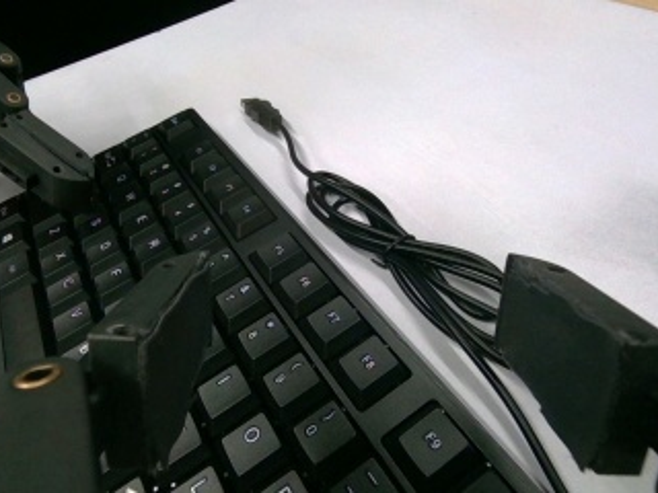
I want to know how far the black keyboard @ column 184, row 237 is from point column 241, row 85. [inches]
6.4 inches.

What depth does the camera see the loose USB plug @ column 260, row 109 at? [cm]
26.4 centimeters.

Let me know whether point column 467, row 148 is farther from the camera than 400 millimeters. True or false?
False.

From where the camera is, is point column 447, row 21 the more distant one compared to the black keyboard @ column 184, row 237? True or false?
True.

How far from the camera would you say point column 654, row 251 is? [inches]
6.8 inches.

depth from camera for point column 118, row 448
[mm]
67 millimeters.

